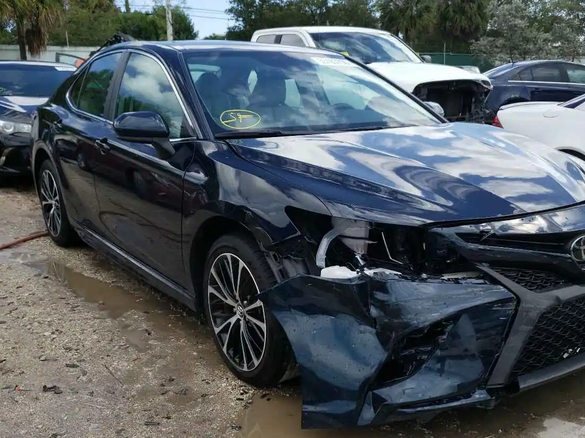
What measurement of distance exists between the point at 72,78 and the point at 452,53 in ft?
112

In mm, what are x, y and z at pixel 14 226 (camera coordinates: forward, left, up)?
(6799, 2672, -77)

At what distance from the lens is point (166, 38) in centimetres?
4966

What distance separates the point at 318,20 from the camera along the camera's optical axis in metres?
48.9

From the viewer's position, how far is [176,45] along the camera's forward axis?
4.26 metres

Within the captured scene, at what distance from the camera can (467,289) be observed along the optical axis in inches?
102

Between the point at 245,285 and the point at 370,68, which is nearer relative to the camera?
the point at 245,285

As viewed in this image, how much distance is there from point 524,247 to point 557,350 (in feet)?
1.55

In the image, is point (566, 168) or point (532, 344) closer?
point (532, 344)

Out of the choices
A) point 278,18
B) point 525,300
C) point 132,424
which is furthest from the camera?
point 278,18

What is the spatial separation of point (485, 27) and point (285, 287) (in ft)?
141

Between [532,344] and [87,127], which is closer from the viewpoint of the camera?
[532,344]

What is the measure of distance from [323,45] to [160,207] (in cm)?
630

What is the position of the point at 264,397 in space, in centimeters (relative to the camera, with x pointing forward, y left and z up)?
(327, 13, -86)

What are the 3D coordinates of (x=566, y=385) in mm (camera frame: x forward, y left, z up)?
(3275, -1346, -818)

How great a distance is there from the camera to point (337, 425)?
2650 mm

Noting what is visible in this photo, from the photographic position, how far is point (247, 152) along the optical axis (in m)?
3.33

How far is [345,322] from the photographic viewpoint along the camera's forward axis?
264 centimetres

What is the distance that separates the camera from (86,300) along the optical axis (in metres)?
4.73

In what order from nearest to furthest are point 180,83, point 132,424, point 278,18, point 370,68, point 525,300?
point 525,300 < point 132,424 < point 180,83 < point 370,68 < point 278,18

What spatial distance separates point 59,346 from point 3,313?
0.76m

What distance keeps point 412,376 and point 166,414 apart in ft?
4.04

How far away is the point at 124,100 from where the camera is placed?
4.45 m
